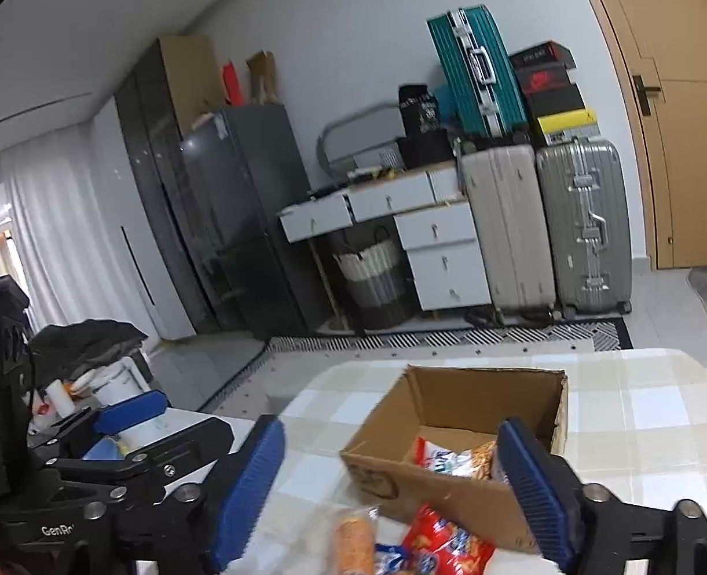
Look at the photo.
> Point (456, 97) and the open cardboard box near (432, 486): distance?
roughly 185 centimetres
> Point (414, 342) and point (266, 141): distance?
roughly 174 centimetres
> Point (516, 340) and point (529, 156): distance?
roughly 94 centimetres
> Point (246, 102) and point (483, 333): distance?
roughly 241 centimetres
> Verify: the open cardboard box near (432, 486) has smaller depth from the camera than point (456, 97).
Yep.
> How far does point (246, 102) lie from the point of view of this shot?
246 centimetres.
